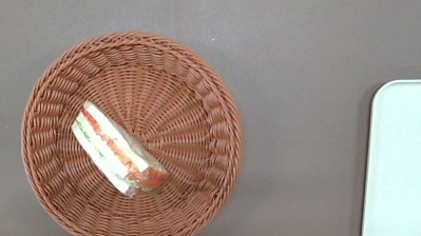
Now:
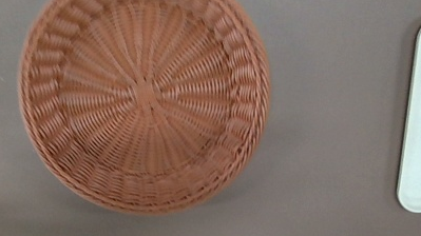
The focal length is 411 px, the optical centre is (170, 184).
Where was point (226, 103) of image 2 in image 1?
[205, 154]
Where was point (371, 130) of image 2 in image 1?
[336, 181]
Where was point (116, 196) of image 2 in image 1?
[103, 234]
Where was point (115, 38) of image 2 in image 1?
[108, 95]
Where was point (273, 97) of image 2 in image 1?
[247, 150]
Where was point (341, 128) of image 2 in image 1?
[308, 179]
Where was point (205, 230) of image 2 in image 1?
out of view
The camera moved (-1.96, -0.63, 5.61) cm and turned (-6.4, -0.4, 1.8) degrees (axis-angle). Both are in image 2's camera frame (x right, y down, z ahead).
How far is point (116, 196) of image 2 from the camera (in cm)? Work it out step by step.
Match in image 1: (103, 234)
Lens distortion: small
Without the rotation = (103, 234) rotated by (6.4, 0.4, -1.8) degrees = (107, 190)
Disparity in x = 107 - 116 = -9 px, too small to triangulate
Depth: about 53.1 cm
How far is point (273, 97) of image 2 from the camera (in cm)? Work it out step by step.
Match in image 1: (247, 150)
Lens distortion: small
Without the rotation = (247, 150) rotated by (6.4, 0.4, -1.8) degrees = (249, 101)
Disparity in x = 249 - 273 = -24 px
Pixels from centre = 249 - 170 = 79 px
Depth = (focal length * move right - pixels from centre * move ahead) / disparity = (411 * (-1.96) - 79 * 5.61) / (-24) = (-805.56 - 443.19) / (-24) = -1248.75 / (-24) = 52.0 cm
